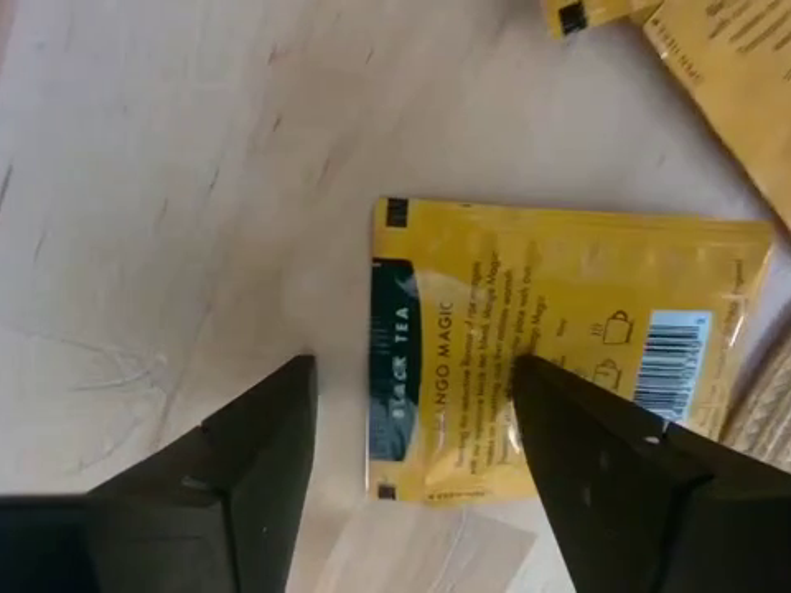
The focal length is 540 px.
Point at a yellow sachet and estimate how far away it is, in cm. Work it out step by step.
Pixel: (561, 356)
Edges: (371, 348), (736, 372)
Size in pixels = sqrt((736 - 371)**2 + (372 - 348)**2) = 366 px
Physical size ~ 7.6 cm
Distance = focal length * physical size / size in pixels = 540 * 7.6 / 366 = 11.2 cm
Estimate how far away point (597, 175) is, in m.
0.10
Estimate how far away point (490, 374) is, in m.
0.11
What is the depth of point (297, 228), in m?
0.10
